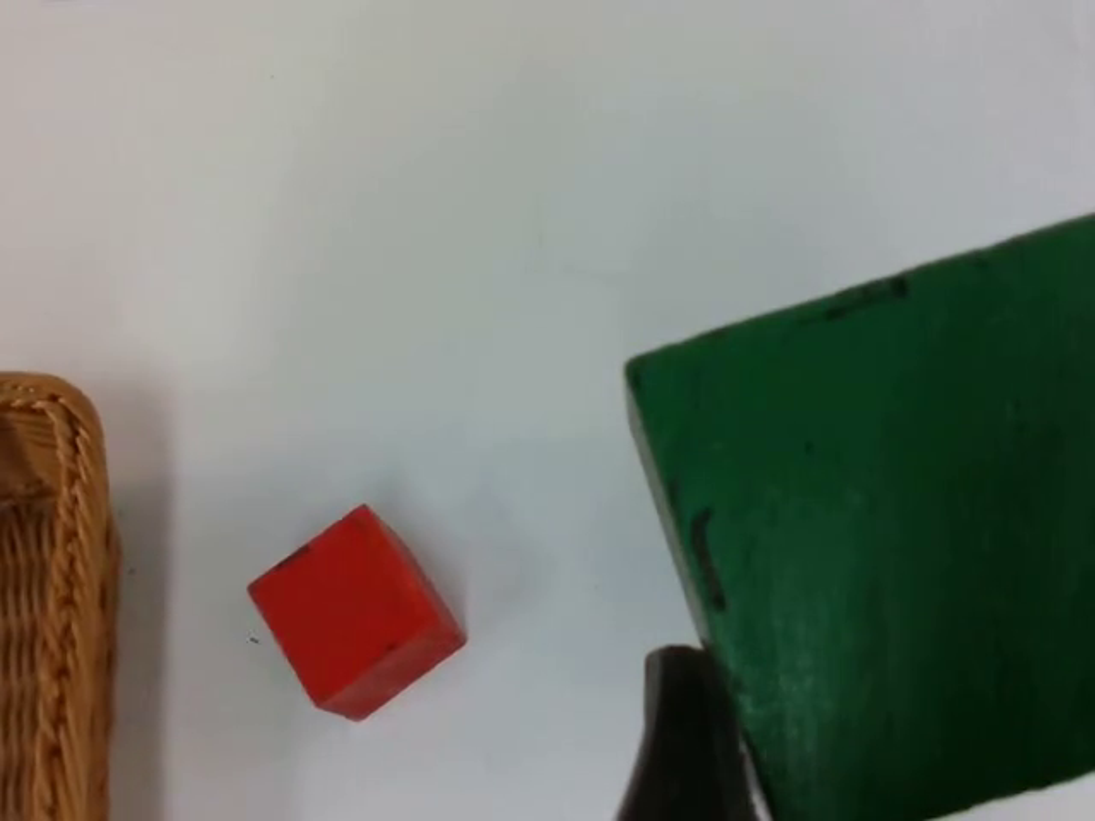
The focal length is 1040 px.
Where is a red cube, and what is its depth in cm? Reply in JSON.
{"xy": [360, 623], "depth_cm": 34.5}
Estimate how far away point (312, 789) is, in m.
0.379
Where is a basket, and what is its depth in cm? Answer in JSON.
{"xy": [59, 539], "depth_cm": 35.5}
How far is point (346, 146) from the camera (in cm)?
47.4
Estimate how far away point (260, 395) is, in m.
0.437
